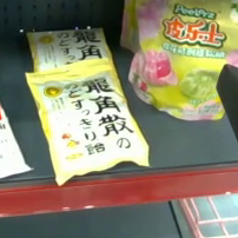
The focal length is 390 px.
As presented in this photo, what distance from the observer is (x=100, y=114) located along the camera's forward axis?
1.696 feet

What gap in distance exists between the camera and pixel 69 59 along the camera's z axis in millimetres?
581

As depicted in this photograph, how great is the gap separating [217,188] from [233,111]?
0.429 meters

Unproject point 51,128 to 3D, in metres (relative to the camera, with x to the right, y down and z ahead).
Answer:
(-0.088, 0.013, 0.499)

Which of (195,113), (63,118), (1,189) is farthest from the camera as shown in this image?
(195,113)

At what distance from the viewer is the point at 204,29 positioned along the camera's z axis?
487 millimetres

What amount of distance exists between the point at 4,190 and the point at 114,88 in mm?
212

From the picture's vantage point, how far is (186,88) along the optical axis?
0.535 metres

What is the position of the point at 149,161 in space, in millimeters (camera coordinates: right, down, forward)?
(34, 53, 511)

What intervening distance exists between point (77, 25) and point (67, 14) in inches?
1.10

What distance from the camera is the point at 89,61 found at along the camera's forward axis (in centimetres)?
58.4

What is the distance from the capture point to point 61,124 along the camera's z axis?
0.501m

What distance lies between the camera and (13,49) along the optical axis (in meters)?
0.596

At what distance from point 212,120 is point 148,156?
11.9cm

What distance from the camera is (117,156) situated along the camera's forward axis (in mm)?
485

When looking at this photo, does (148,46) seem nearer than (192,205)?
Yes

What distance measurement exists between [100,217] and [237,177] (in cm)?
37.4

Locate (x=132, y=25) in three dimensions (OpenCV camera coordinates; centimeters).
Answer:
(1.8, -14.2, 59.9)

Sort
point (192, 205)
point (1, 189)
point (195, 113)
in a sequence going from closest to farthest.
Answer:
point (1, 189), point (195, 113), point (192, 205)

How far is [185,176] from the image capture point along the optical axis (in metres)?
0.516

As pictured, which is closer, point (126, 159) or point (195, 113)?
point (126, 159)

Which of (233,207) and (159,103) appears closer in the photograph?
(159,103)

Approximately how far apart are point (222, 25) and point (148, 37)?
0.095m
